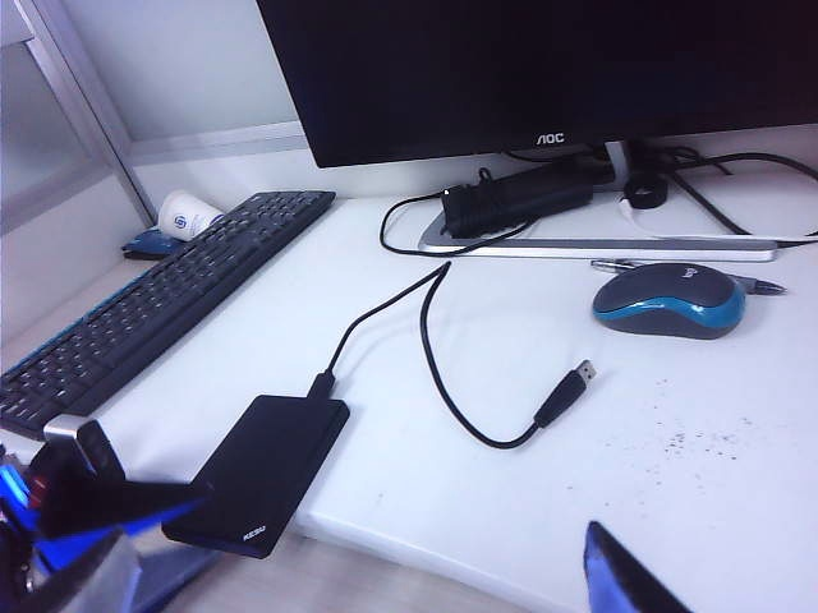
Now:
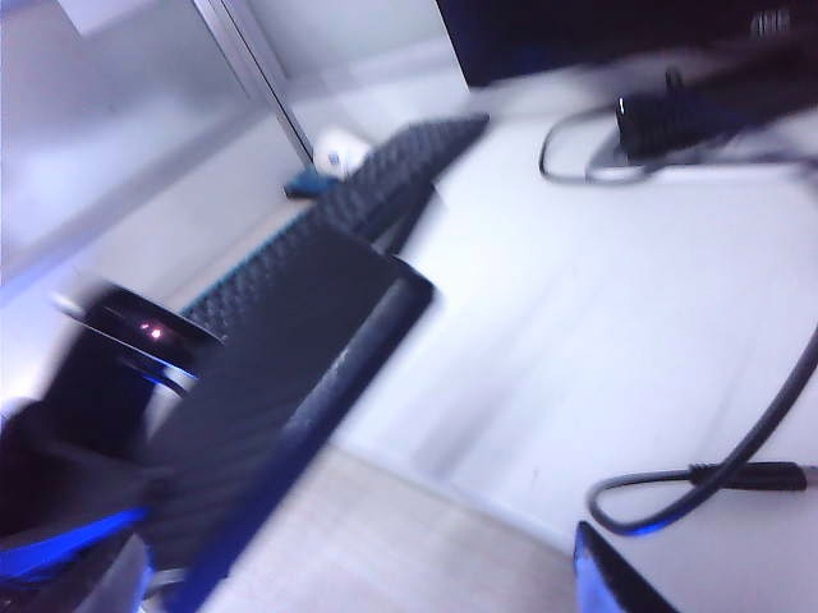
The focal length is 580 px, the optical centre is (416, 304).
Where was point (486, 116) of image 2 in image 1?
[333, 193]
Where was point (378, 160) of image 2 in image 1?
[229, 225]
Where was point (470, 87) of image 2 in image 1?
[319, 167]
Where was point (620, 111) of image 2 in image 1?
[445, 199]
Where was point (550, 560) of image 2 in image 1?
[392, 576]
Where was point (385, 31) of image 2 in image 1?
[238, 109]
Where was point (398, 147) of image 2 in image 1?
[248, 214]
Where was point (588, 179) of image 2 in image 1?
[420, 252]
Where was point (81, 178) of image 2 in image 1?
out of view
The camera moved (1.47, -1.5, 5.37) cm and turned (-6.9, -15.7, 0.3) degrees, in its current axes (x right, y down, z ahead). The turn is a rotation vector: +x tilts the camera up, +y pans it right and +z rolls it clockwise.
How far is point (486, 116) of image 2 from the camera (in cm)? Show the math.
Same point in image 1: (333, 193)
Lens distortion: small
Corrected for the turn = (333, 193) rotated by (6.9, 15.7, -0.3) degrees = (492, 118)
Shift in x = 492 - 486 = 6 px, too small to triangulate
Depth by eye ≈ 70.5 cm
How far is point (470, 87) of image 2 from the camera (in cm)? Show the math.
Same point in image 1: (319, 167)
Lens distortion: small
Corrected for the turn = (319, 167) rotated by (6.9, 15.7, -0.3) degrees = (478, 92)
Shift in x = 478 - 470 = 8 px, too small to triangulate
Depth by eye ≈ 59.1 cm
